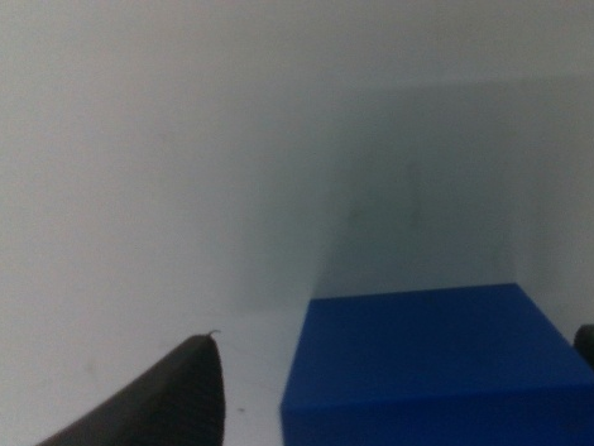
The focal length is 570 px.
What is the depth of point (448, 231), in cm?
14.1
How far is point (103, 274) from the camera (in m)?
0.140
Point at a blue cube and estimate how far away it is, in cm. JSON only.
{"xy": [436, 372], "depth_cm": 10.4}
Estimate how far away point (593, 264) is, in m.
0.144
